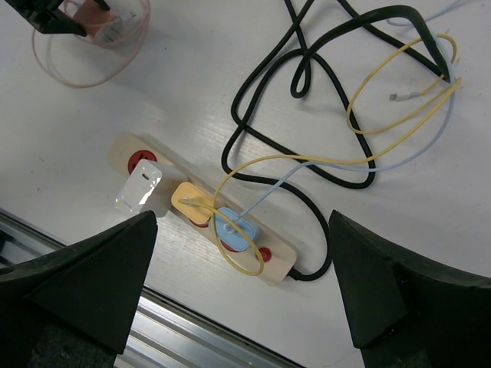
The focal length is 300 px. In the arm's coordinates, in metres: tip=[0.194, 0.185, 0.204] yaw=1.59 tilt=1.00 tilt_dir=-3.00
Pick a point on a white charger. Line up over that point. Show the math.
White charger: at (150, 185)
Going straight down, the gripper lands at: (282, 217)
Offset right in the image ≈ -0.111 m
Offset up in the image ≈ 0.029 m
Image right, in the arm's axes = (cos(yaw), sin(yaw)) = (cos(1.59), sin(1.59)) = (-0.019, 1.000)
Image up, in the arm's axes = (-sin(yaw), cos(yaw)) = (-1.000, -0.019)
Move = offset right × image right + offset up × image up = -0.111 × (-0.019, 1.000) + 0.029 × (-1.000, -0.019) = (-0.027, -0.112) m
New position = tip + move = (0.194, 0.185) + (-0.027, -0.112) = (0.167, 0.073) m
Length of the move = √((-0.027)² + (-0.112)²) = 0.115 m
Lined up before the move (within 0.02 m)? 0.115 ≥ 0.02, so no
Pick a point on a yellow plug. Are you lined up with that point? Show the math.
Yellow plug: at (186, 191)
Going straight down, the gripper lands at: (282, 217)
Offset right in the image ≈ -0.084 m
Offset up in the image ≈ 0.026 m
Image right, in the arm's axes = (cos(yaw), sin(yaw)) = (cos(1.59), sin(1.59)) = (-0.019, 1.000)
Image up, in the arm's axes = (-sin(yaw), cos(yaw)) = (-1.000, -0.019)
Move = offset right × image right + offset up × image up = -0.084 × (-0.019, 1.000) + 0.026 × (-1.000, -0.019) = (-0.024, -0.084) m
New position = tip + move = (0.194, 0.185) + (-0.024, -0.084) = (0.170, 0.101) m
Length of the move = √((-0.024)² + (-0.084)²) = 0.087 m
Lined up (within 0.02 m)? 0.087 ≥ 0.02, so no
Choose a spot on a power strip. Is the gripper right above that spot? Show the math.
Power strip: at (130, 149)
Going straight down, the gripper lands at: (282, 217)
Offset right in the image ≈ -0.174 m
Offset up in the image ≈ 0.079 m
Image right, in the arm's axes = (cos(yaw), sin(yaw)) = (cos(1.59), sin(1.59)) = (-0.019, 1.000)
Image up, in the arm's axes = (-sin(yaw), cos(yaw)) = (-1.000, -0.019)
Move = offset right × image right + offset up × image up = -0.174 × (-0.019, 1.000) + 0.079 × (-1.000, -0.019) = (-0.076, -0.176) m
New position = tip + move = (0.194, 0.185) + (-0.076, -0.176) = (0.118, 0.009) m
Length of the move = √((-0.076)² + (-0.176)²) = 0.192 m
Lined up (within 0.02 m)? 0.192 ≥ 0.02, so no
